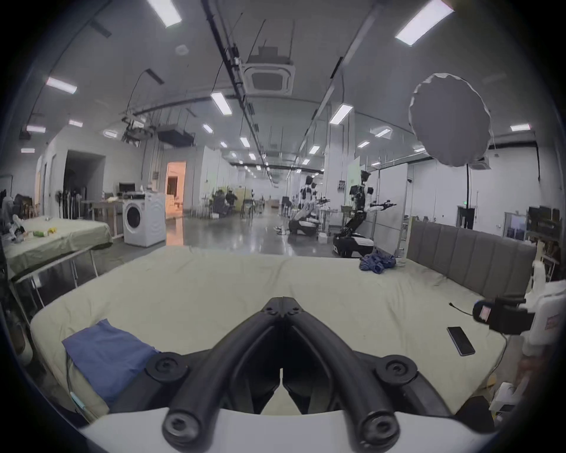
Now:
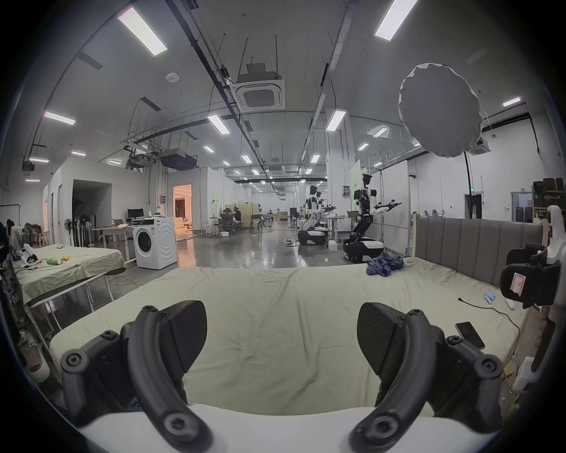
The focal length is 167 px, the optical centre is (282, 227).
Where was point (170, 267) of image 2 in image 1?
[157, 245]
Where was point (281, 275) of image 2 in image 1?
[273, 262]
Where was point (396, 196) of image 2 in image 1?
[391, 197]
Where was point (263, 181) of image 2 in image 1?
[258, 167]
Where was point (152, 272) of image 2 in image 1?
[139, 249]
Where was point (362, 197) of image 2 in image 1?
[358, 193]
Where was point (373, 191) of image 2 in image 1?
[370, 189]
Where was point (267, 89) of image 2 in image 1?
[277, 73]
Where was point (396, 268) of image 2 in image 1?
[389, 267]
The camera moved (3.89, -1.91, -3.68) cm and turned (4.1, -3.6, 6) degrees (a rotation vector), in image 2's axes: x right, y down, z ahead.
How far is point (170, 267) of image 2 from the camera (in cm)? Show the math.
Match in image 1: (157, 245)
Lens distortion: too large to triangulate
Estimated depth ≈ 239.6 cm
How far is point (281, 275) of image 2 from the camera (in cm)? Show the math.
Match in image 1: (273, 262)
Lens distortion: small
With the camera's turn undone = (273, 262) rotated by (-4.1, 3.6, -6) degrees = (288, 275)
Shift in x = 288 - 281 = 7 px, too small to triangulate
Estimated depth ≈ 102.0 cm
